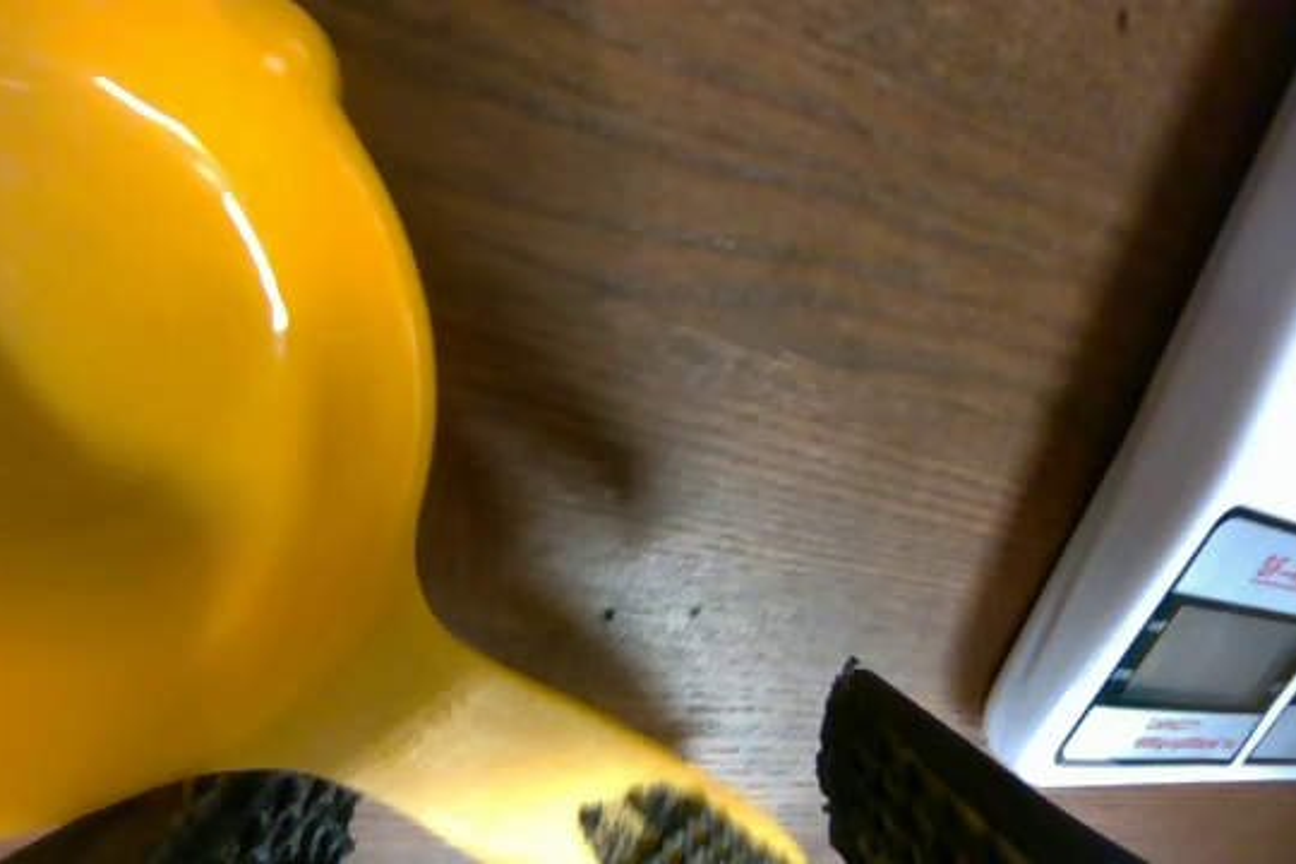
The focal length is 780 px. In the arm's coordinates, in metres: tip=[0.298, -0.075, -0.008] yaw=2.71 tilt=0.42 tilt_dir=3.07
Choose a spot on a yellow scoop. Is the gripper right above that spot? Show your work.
Yellow scoop: at (138, 373)
Spot straight below the gripper: (565, 655)
Gap right in the picture ~ -0.044 m
Gap up in the picture ~ 0.045 m
Picture right, in the arm's axes = (cos(yaw), sin(yaw)) = (cos(2.71), sin(2.71)) = (-0.908, 0.418)
Picture up, in the arm's axes = (-sin(yaw), cos(yaw)) = (-0.418, -0.908)
Move = gap right * picture right + gap up * picture up = -0.044 * (-0.908, 0.418) + 0.045 * (-0.418, -0.908) = (0.021, -0.059) m
Goal = tip + move = (0.298, -0.075) + (0.021, -0.059) = (0.319, -0.134) m
Distance to move = sqrt(0.021**2 + (-0.059)**2) = 0.063 m
Lined up (within 0.02 m)? 0.063 >= 0.02, so no
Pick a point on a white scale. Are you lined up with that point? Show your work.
White scale: at (1189, 673)
Spot straight below the gripper: (565, 655)
Gap right in the picture ~ 0.113 m
Gap up in the picture ~ -0.022 m
Picture right, in the arm's axes = (cos(yaw), sin(yaw)) = (cos(2.71), sin(2.71)) = (-0.908, 0.418)
Picture up, in the arm's axes = (-sin(yaw), cos(yaw)) = (-0.418, -0.908)
Move = gap right * picture right + gap up * picture up = 0.113 * (-0.908, 0.418) + (-0.022) * (-0.418, -0.908) = (-0.093, 0.067) m
Goal = tip + move = (0.298, -0.075) + (-0.093, 0.067) = (0.205, -0.008) m
Distance to move = sqrt((-0.093)**2 + 0.067**2) = 0.115 m
Lined up (within 0.02 m)? 0.115 >= 0.02, so no
